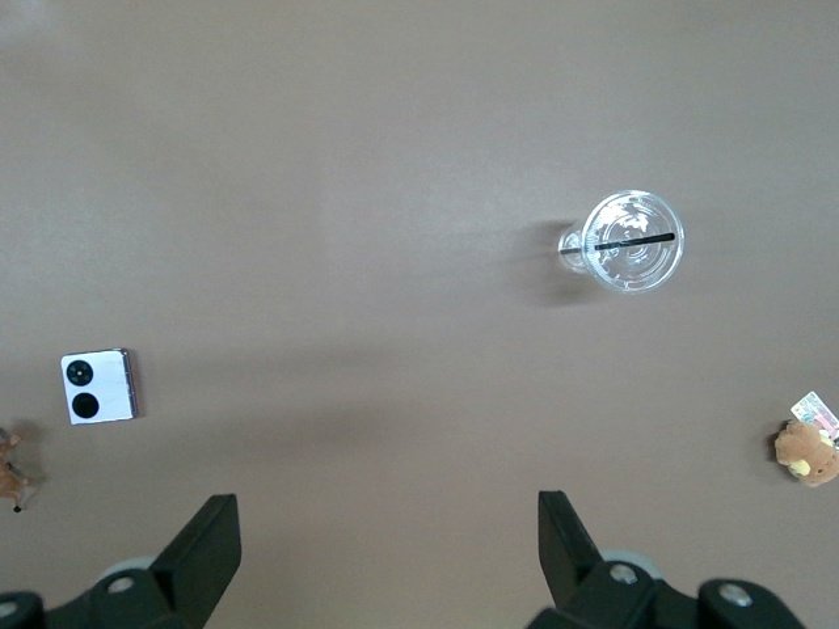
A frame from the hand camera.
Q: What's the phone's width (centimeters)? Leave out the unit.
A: 7.9
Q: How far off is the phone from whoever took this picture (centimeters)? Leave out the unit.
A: 60.3
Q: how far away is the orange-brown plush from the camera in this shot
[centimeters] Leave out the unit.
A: 61.4
